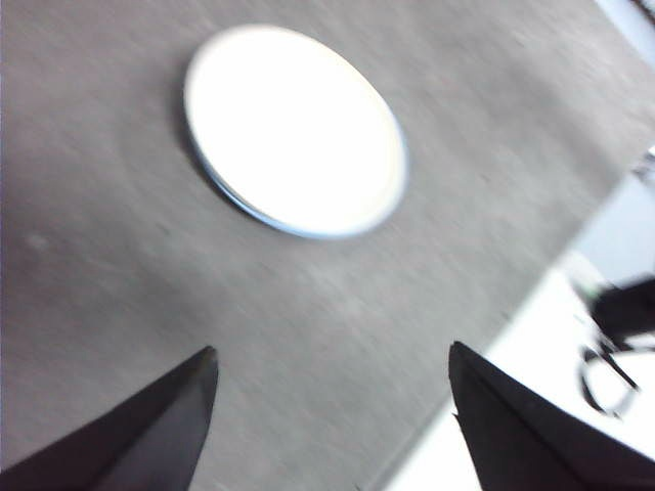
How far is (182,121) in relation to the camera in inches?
15.49

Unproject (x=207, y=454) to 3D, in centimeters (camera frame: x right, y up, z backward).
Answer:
(-8.4, -13.8, -30.8)

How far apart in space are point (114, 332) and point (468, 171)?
389 mm

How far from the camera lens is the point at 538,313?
0.484m

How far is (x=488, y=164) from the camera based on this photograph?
0.539m

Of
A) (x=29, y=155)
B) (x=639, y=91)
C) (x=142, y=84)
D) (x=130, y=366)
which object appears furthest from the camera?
(x=639, y=91)

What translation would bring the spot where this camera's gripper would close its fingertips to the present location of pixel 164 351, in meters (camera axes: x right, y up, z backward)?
(-0.118, -0.042, -0.196)

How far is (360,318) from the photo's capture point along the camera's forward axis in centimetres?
39.5

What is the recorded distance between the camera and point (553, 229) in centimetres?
54.4

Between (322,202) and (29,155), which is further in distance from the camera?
(322,202)

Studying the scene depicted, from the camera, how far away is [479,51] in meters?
0.613

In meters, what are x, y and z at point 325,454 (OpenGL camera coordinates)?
(-0.007, -0.153, -0.341)

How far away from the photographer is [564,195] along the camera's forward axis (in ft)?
1.892

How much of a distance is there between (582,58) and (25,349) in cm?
79.8

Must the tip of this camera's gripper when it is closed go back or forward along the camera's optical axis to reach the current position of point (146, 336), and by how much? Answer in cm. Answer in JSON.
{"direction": "forward", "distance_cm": 19.4}

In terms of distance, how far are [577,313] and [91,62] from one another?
1.731 feet

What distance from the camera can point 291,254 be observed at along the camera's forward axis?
39.0 cm

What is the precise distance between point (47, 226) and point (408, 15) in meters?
0.474

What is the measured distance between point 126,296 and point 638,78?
0.850 metres

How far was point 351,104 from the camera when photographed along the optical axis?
0.473 m

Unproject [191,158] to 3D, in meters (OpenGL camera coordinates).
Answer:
(-0.118, 0.073, -0.384)

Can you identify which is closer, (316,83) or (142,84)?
(142,84)

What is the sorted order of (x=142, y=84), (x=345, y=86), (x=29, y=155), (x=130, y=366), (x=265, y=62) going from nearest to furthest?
1. (x=130, y=366)
2. (x=29, y=155)
3. (x=142, y=84)
4. (x=265, y=62)
5. (x=345, y=86)

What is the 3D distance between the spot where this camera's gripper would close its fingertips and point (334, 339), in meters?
0.259

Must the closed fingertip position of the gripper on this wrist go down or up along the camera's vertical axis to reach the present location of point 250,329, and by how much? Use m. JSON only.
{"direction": "down", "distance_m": 0.034}

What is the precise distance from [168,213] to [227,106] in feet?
0.379

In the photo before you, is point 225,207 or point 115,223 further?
point 225,207
